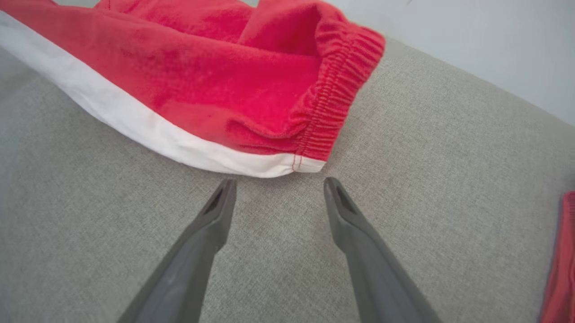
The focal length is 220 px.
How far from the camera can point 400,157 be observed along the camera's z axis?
6.10 inches

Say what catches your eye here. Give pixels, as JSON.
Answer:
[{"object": "gathered elastic waistband", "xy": [332, 102]}]

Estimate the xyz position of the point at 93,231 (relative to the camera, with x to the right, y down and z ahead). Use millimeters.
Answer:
(-118, 44, 130)

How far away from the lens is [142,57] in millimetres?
131

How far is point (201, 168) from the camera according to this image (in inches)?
5.30

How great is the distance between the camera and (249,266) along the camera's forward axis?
0.390 feet

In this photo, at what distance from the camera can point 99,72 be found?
134 mm

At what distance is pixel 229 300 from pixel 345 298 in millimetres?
60

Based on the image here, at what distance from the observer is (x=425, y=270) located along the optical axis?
0.117 metres

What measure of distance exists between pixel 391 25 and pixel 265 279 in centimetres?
47.3

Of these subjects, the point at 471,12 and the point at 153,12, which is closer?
the point at 153,12

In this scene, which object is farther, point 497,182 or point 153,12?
point 153,12

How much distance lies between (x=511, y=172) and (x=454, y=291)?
10.9 centimetres

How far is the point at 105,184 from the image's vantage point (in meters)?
0.143

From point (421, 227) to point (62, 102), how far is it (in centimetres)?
28.7

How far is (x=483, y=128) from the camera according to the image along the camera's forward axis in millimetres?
181

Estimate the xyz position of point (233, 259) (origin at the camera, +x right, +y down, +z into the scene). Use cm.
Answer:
(-2.9, 5.5, 12.0)

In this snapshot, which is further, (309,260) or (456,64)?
(456,64)
